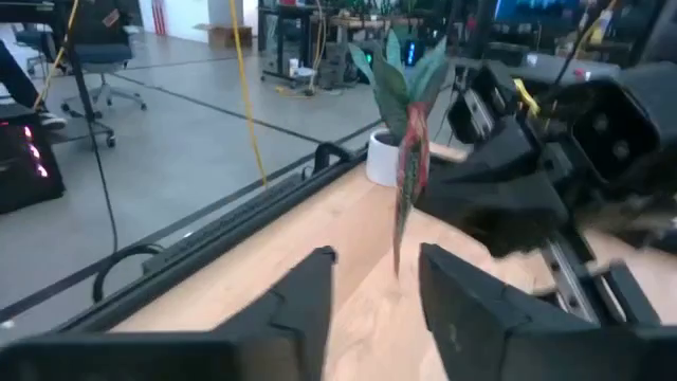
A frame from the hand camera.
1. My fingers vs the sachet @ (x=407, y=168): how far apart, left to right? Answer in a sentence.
To line the gripper up with the sachet @ (x=407, y=168), it needs to move 1.9 centimetres right.
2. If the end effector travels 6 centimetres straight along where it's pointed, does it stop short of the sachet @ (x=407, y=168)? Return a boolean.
False
